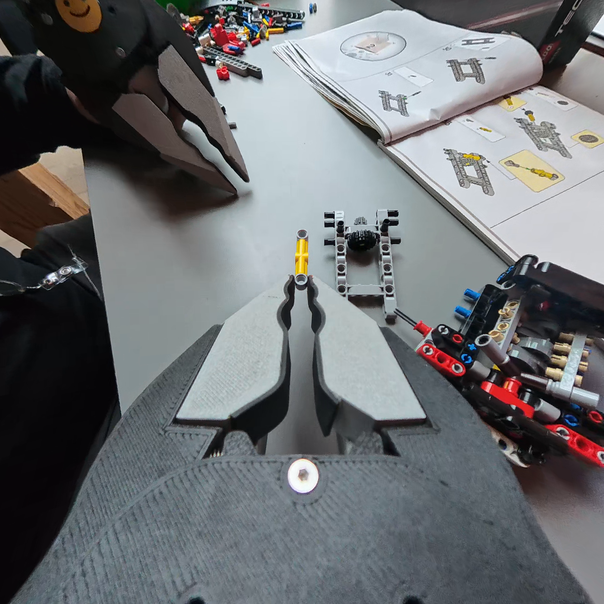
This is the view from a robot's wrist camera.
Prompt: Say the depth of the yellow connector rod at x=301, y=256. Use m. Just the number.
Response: 0.152

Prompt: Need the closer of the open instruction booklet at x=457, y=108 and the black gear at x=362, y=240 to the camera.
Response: black gear

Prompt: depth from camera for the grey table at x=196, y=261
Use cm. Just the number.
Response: 20.7

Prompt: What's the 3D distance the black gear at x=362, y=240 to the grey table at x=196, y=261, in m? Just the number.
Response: 0.133

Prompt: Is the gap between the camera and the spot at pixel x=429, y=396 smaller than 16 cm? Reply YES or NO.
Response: YES

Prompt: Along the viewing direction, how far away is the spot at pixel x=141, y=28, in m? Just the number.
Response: 0.179

